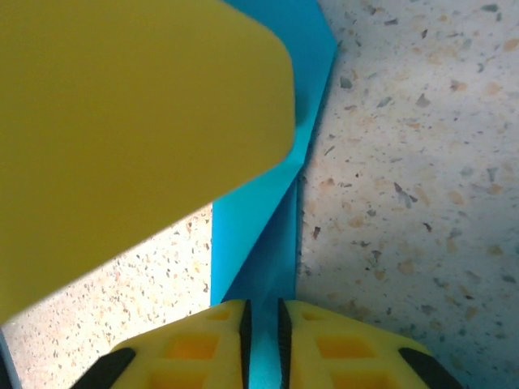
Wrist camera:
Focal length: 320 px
How far into the scene is the layered creases @ (271, 203), counting from the camera? [m]
0.100 m
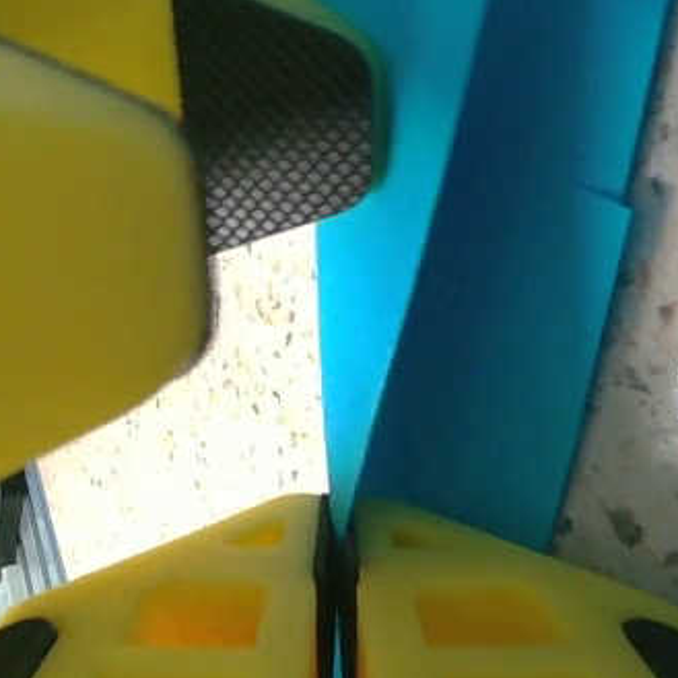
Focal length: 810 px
How far into the scene is the paper @ (485, 145), counting from the camera? [m]
0.078 m
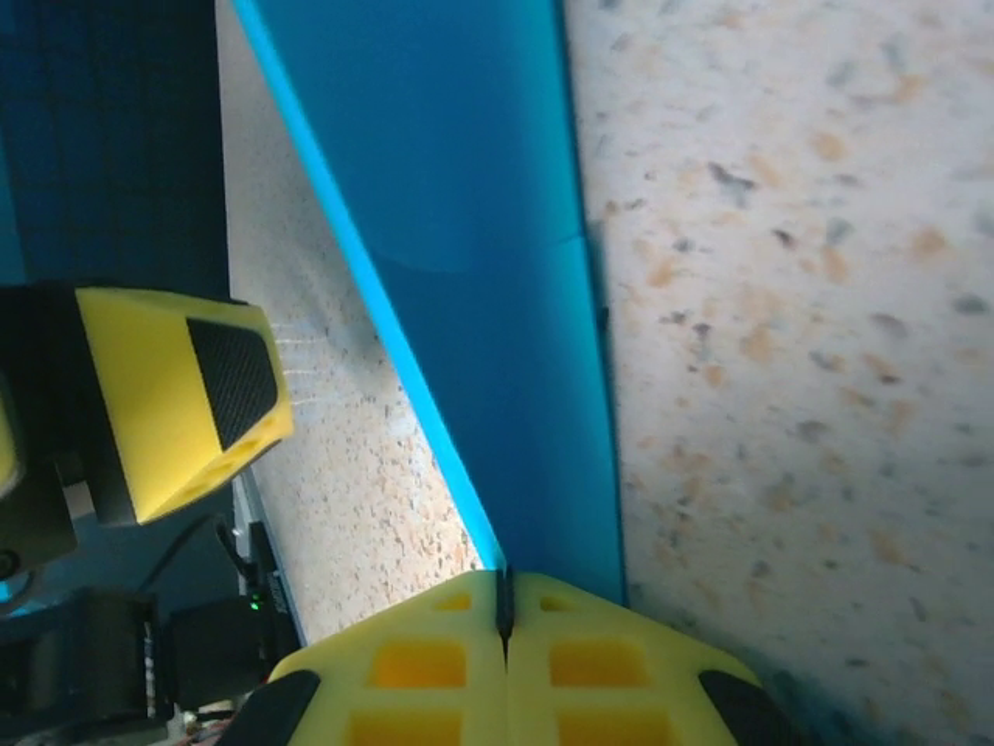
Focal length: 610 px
How far into the scene is the paper @ (482, 233), counting from the camera? [m]
0.089 m
